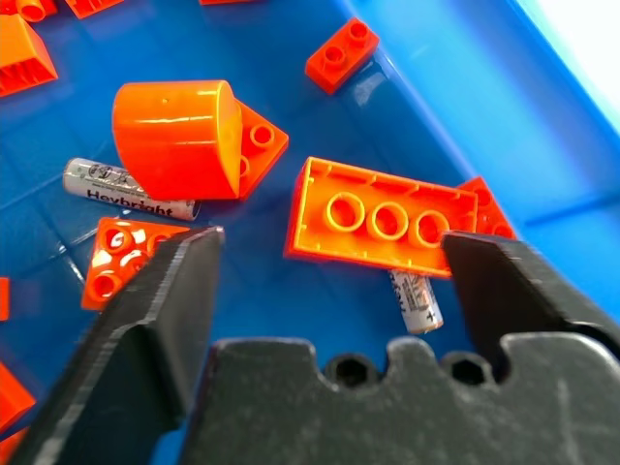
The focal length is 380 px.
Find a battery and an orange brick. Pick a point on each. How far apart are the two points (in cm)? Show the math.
Battery: at (87, 178), depth ≈ 13.7 cm
Orange brick: at (358, 215), depth ≈ 13.0 cm
Difference across the image ≈ 9.8 cm
Depth difference = 13.7 - 13.0 = 0.7 cm
Straight-line distance = √(difference across the image² + depth difference²) = √(9.8² + 0.7²) = 9.8 cm
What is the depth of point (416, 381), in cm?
5.3
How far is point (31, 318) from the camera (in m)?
0.136
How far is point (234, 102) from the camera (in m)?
0.133
